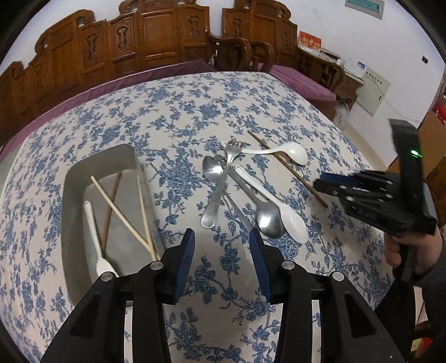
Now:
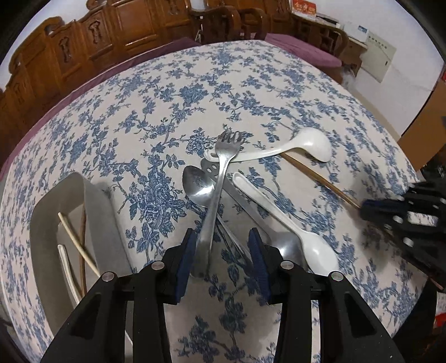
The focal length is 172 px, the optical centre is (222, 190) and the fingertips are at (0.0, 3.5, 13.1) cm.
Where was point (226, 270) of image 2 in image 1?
[227, 224]
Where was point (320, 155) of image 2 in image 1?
[298, 159]
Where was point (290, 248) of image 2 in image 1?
[273, 216]
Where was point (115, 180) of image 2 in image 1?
[147, 160]
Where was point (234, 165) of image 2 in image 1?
[236, 161]
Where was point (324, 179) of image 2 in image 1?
[299, 176]
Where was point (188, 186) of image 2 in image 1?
[206, 169]
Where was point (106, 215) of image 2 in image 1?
[140, 182]
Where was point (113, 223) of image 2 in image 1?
[144, 188]
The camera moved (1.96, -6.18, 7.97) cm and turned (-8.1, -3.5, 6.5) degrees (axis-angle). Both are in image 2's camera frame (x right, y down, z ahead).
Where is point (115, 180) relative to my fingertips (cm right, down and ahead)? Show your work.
In image 1: (147, 160)
Lens distortion: too large to triangulate
Depth ≈ 18.8 cm
Right of the camera ≈ -13.7 cm
Down from the camera ≈ -1.3 cm
From the fingertips = (right, down, depth) - fingertips = (-13.7, -1.3, 18.8) - (0.0, 3.5, 13.1) = (-13.7, -4.8, 5.7) cm
Between the fingers? no
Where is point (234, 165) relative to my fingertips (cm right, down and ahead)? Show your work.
In image 1: (236, 161)
Lens distortion: small
With the camera's turn undone = (236, 161) rotated by (8.1, 3.5, -6.5) degrees = (242, 133)
Parallax in y = 133 - 165 = -32 px
Pixels from centre = 133 - 190 = -57 px
Depth = (focal length × move down - pixels from centre × move ahead) / parallax = (172 × (-6.18) - (-57) × 7.97) / (-32) = (-1062.96 - (-454.29)) / (-32) = -608.67 / (-32) = 19.0 cm
Right of the camera = (x - centre x) × depth / focal length = (234 - 222) × 19.0 / 172 = 1.3 cm
Down from the camera = (y - centre y) × depth / focal length = (165 - 190) × 19.0 / 172 = -2.8 cm
From the fingertips = (right, down, depth) - fingertips = (1.3, -2.8, 19.0) - (0.0, 3.5, 13.1) = (1.3, -6.3, 5.9) cm
Between the fingers? no
